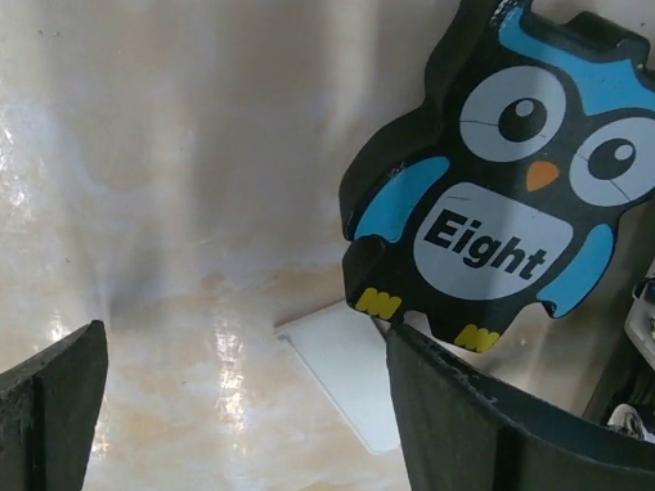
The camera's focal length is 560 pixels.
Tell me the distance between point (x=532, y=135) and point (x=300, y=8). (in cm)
Approximately 4.9 centimeters.
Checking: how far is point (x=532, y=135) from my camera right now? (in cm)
The camera is 10.3 centimeters from point (x=532, y=135).
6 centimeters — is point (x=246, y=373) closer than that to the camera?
No.
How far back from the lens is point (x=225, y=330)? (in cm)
15.1 centimeters or so.
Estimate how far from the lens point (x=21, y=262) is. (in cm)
It's about 13.6 centimeters away.
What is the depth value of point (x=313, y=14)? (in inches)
4.2 inches.
